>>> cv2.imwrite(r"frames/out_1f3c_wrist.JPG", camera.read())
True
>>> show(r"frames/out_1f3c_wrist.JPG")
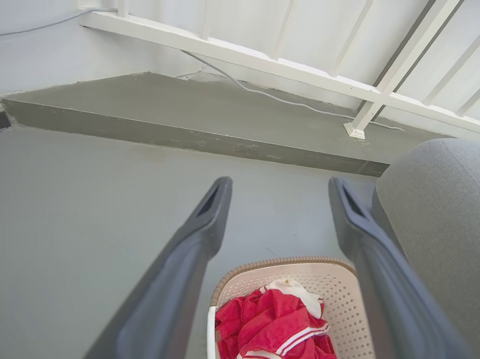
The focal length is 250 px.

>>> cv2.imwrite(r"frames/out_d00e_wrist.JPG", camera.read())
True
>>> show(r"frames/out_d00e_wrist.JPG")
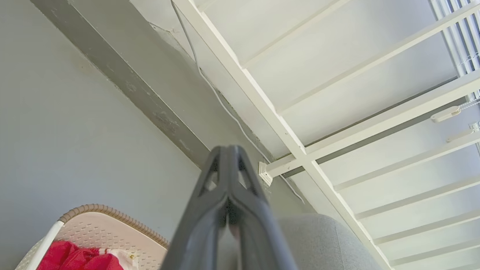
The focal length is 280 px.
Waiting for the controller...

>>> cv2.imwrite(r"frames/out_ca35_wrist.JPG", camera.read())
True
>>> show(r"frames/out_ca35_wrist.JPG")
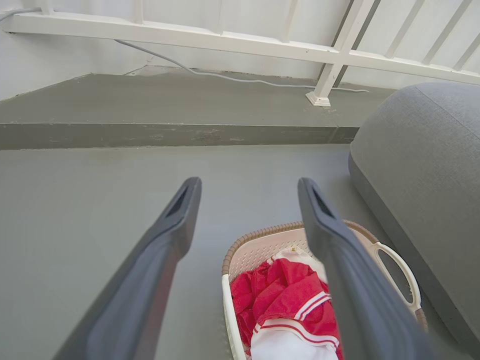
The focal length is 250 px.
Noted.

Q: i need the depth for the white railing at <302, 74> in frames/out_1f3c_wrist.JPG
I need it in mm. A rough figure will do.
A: 660 millimetres.
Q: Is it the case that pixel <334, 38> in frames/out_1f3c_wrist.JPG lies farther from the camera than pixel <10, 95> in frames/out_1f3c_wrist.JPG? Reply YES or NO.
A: YES.
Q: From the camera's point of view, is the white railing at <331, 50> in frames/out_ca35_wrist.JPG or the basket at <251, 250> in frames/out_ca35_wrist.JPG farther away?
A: The white railing.
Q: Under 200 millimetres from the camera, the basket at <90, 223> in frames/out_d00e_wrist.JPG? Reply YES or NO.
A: NO.
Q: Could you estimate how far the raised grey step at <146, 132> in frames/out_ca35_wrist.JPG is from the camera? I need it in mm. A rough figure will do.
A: 603 millimetres.
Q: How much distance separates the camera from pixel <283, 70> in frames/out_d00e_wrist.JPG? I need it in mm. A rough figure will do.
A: 938 millimetres.
